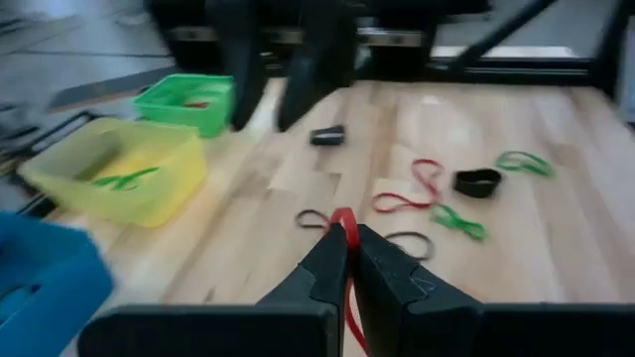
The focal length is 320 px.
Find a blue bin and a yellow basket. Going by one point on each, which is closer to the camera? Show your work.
Blue bin: at (56, 281), depth ≈ 25.6 cm
Yellow basket: at (122, 172), depth ≈ 46.5 cm
Depths: 25.6 < 46.5
Closer: blue bin
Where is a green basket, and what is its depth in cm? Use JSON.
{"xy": [182, 90], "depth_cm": 59.1}
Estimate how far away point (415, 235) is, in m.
0.33
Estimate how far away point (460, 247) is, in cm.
31.6
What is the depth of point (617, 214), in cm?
32.7
